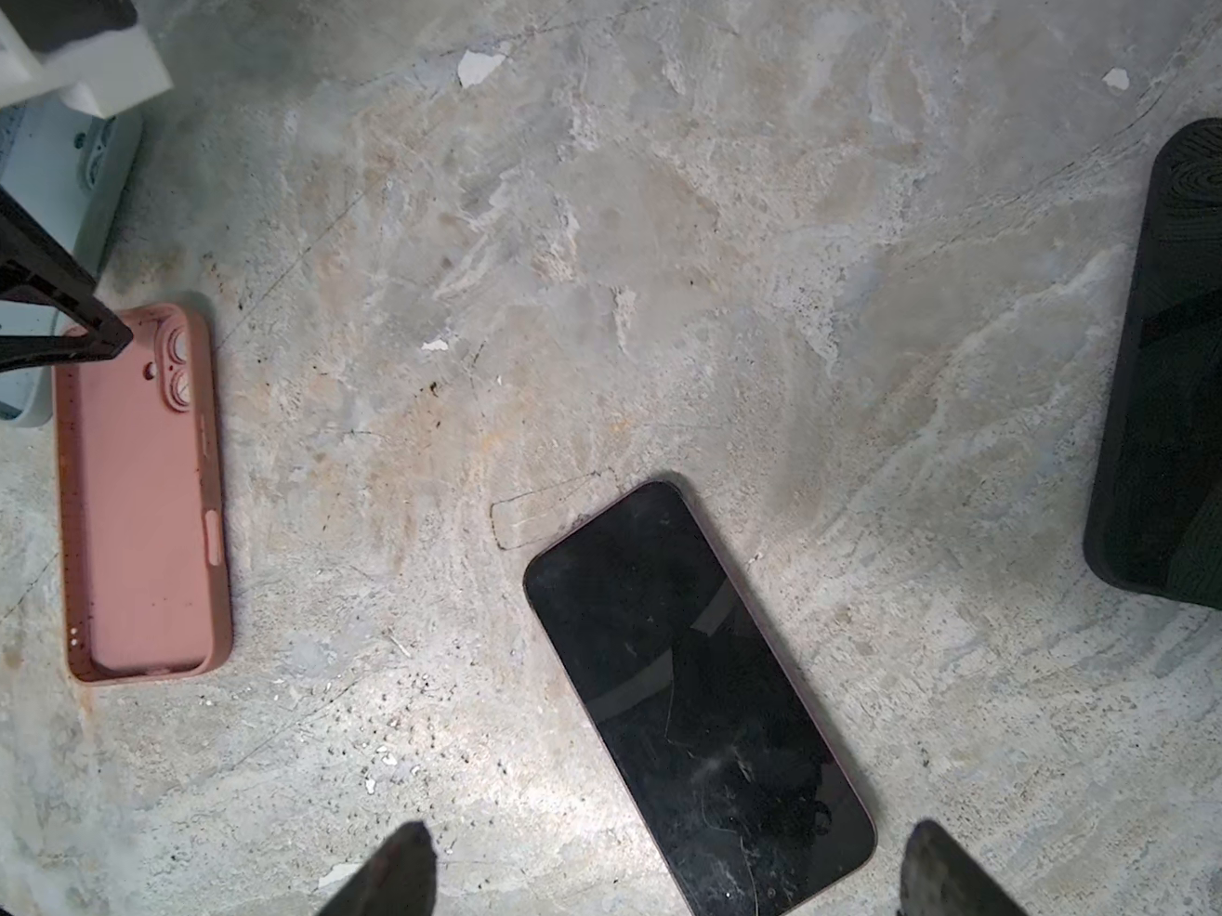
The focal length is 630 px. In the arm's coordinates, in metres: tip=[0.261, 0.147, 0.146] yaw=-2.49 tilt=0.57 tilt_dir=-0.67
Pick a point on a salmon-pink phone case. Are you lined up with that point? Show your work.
Salmon-pink phone case: pixel (146, 565)
Where the gripper would land: (717, 682)
Gap right in the picture ≈ -0.250 m
Gap up in the picture ≈ 0.041 m
Picture right, in the arm's axes = (cos(yaw), sin(yaw)) = (cos(-2.49), sin(-2.49)) = (-0.795, -0.606)
Picture up, in the arm's axes = (-sin(yaw), cos(yaw)) = (0.606, -0.795)
Move = gap right * picture right + gap up * picture up = -0.250 * (-0.795, -0.606) + 0.041 * (0.606, -0.795) = (0.224, 0.119) m
New position = tip + move = (0.261, 0.147) + (0.224, 0.119) = (0.485, 0.266) m
Distance to move = sqrt(0.224^2 + 0.119^2) = 0.254 m
Lined up (within 0.02 m)? 0.254 >= 0.02, so no
